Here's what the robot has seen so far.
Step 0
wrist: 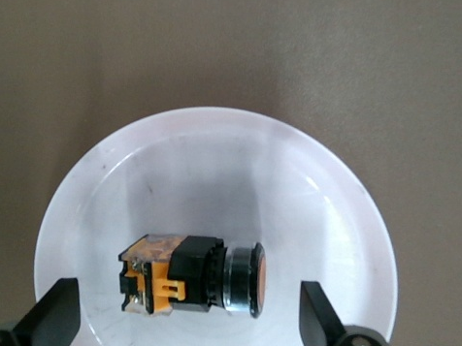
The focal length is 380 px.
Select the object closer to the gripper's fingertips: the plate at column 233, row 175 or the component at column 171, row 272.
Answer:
component
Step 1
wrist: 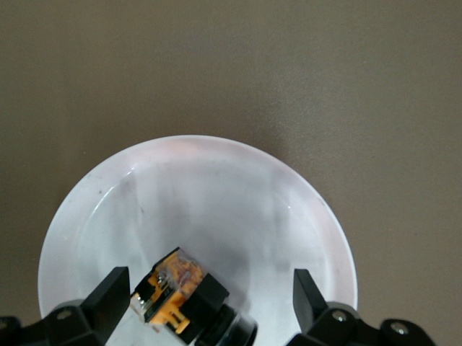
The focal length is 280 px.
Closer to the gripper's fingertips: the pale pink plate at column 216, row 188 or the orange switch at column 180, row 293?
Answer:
orange switch
